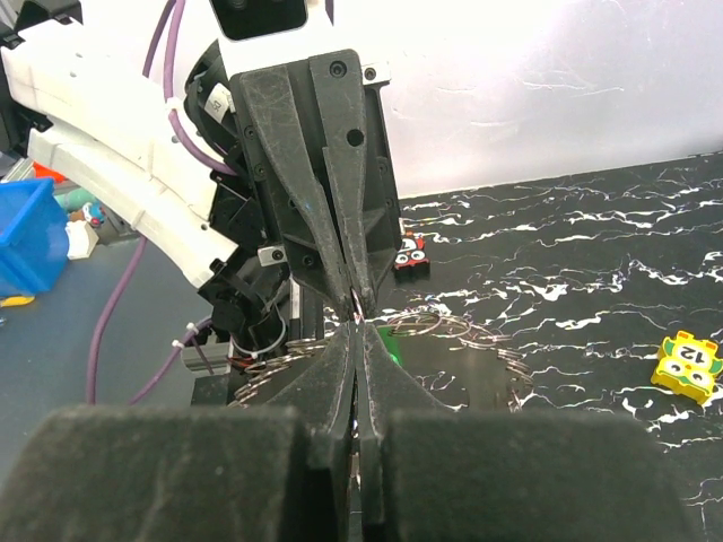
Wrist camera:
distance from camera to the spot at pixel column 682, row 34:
0.629 metres.
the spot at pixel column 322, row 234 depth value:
0.173 metres.
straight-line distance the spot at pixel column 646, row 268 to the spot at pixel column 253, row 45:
0.557 metres.
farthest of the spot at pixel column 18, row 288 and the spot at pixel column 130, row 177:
The spot at pixel column 18, row 288.
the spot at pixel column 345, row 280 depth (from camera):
0.165 metres.
